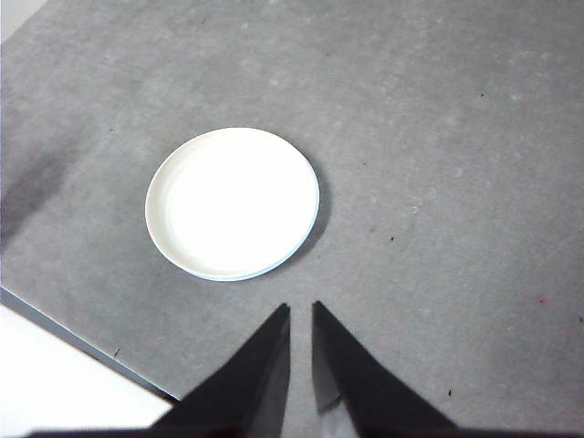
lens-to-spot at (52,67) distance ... 68 cm
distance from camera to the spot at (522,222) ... 46 cm
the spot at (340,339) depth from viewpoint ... 10 cm
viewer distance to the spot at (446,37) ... 60 cm
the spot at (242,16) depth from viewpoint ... 68 cm
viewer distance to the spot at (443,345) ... 41 cm
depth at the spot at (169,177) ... 52 cm
